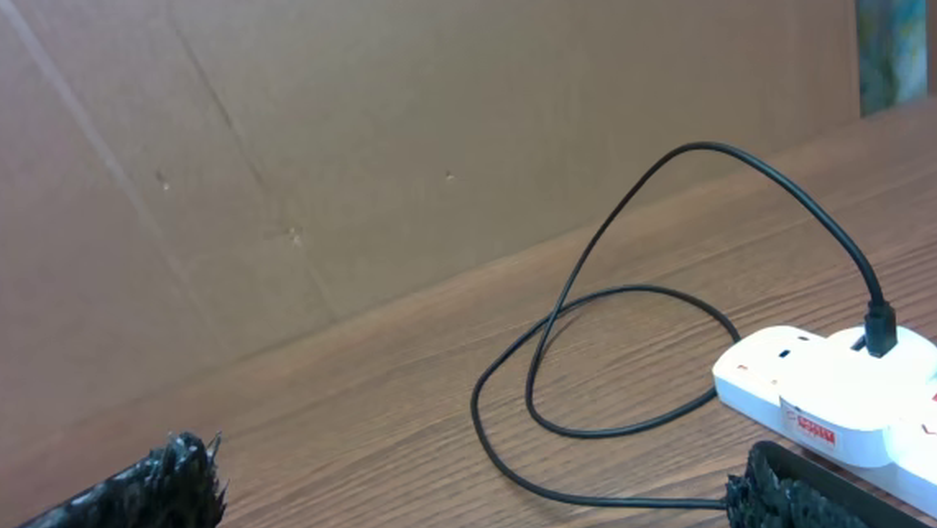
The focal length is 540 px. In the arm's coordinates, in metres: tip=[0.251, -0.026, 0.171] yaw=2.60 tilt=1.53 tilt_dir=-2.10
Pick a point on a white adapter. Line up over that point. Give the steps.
White adapter: at (876, 412)
Spot straight below the gripper: below the image
Error right in the image ≈ 0.130 m
Error up in the image ≈ 0.112 m
Image right, in the arm's axes = (cos(yaw), sin(yaw)) = (cos(2.60), sin(2.60)) = (-0.857, 0.516)
Image up, in the arm's axes = (-sin(yaw), cos(yaw)) = (-0.516, -0.857)
Move = error right · image right + error up · image up = 0.130 · (-0.857, 0.516) + 0.112 · (-0.516, -0.857) = (-0.169, -0.029) m
Target = tip + move = (0.251, -0.026) + (-0.169, -0.029) = (0.082, -0.055) m
Length of the move = √((-0.169)² + (-0.029)²) = 0.171 m
Lined up before moving (within 0.02 m)? 0.171 ≥ 0.02, so no
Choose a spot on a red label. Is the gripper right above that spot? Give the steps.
Red label: at (807, 423)
Spot straight below the gripper: below the image
Error right in the image ≈ 0.107 m
Error up in the image ≈ 0.126 m
Image right, in the arm's axes = (cos(yaw), sin(yaw)) = (cos(2.60), sin(2.60)) = (-0.857, 0.516)
Image up, in the arm's axes = (-sin(yaw), cos(yaw)) = (-0.516, -0.857)
Move = error right · image right + error up · image up = 0.107 · (-0.857, 0.516) + 0.126 · (-0.516, -0.857) = (-0.157, -0.053) m
Target = tip + move = (0.251, -0.026) + (-0.157, -0.053) = (0.094, -0.079) m
Length of the move = √((-0.157)² + (-0.053)²) = 0.166 m
Lined up (within 0.02 m)? 0.166 ≥ 0.02, so no
